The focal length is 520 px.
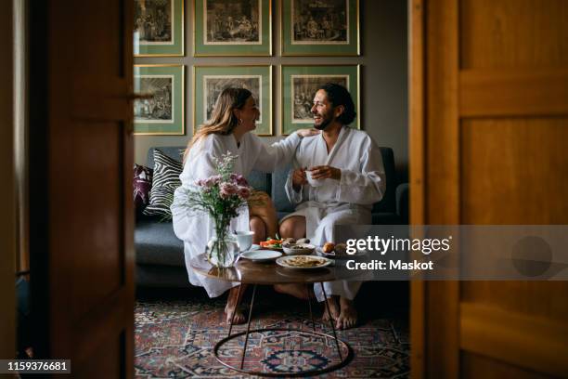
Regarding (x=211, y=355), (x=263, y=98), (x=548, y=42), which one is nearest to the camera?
(x=548, y=42)

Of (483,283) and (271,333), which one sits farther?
(271,333)

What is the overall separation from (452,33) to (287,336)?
72.7 inches

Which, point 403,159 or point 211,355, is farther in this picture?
point 403,159

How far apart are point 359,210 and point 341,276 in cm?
102

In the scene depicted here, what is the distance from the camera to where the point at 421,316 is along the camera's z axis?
1422mm

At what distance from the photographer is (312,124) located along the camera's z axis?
4133 millimetres

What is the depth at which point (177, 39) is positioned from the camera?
4168 millimetres

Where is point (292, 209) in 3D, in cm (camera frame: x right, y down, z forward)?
(6, 15, 379)

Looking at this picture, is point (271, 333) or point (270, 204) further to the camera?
point (270, 204)

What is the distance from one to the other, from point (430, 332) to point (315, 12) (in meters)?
3.23

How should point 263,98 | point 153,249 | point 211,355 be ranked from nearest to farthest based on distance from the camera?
point 211,355 → point 153,249 → point 263,98

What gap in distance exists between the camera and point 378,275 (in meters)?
3.17

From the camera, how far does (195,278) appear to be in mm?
3043

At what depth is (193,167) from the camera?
3252 mm

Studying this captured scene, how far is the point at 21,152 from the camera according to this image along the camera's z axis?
9.36ft

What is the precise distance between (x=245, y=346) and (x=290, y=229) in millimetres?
1055

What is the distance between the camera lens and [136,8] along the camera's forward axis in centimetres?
414

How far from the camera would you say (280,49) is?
4.13 metres

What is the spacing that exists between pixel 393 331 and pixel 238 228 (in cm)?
108

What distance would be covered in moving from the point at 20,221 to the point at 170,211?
93cm

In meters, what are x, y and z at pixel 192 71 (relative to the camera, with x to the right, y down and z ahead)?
(-0.74, -0.95, 4.19)

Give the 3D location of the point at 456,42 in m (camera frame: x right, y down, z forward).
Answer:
(0.45, -0.39, 1.35)
